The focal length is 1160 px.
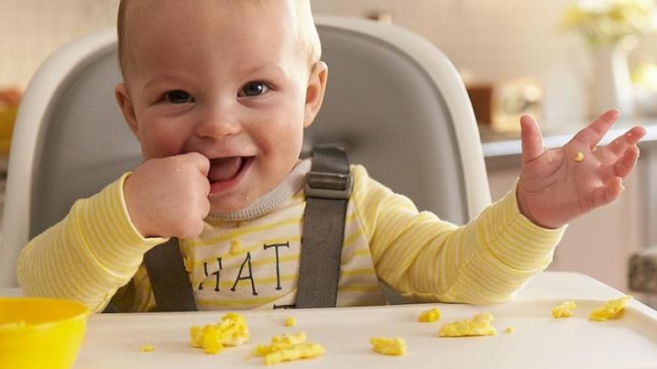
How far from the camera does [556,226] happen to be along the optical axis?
938mm

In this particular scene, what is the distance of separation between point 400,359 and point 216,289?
410 millimetres

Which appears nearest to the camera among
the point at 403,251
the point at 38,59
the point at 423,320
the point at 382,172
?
the point at 423,320

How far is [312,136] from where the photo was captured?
1.34 meters

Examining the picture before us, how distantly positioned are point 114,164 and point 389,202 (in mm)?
333

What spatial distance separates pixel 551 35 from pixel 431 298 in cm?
319

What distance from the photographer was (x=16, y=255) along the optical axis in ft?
3.95

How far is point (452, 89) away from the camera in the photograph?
4.37 feet

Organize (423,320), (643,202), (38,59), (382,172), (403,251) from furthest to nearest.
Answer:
1. (643,202)
2. (38,59)
3. (382,172)
4. (403,251)
5. (423,320)

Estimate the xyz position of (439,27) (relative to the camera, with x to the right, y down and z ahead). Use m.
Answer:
(0.35, -0.50, 3.69)

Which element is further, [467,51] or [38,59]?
[467,51]

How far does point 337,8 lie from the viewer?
336 centimetres

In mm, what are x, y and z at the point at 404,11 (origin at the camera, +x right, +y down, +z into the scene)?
(236, -537, 3577)

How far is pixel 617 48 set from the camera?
3859 mm

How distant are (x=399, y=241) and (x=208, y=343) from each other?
393 mm

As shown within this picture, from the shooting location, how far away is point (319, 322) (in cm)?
88

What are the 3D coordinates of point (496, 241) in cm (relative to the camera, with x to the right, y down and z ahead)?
(14, 5, 97)

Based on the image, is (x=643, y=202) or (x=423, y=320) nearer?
(x=423, y=320)

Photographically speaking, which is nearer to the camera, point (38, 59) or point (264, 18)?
point (264, 18)

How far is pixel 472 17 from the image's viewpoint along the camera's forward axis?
3802 millimetres

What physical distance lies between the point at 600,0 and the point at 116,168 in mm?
2856

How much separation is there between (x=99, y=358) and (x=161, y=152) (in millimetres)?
285

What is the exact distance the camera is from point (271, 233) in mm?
1138
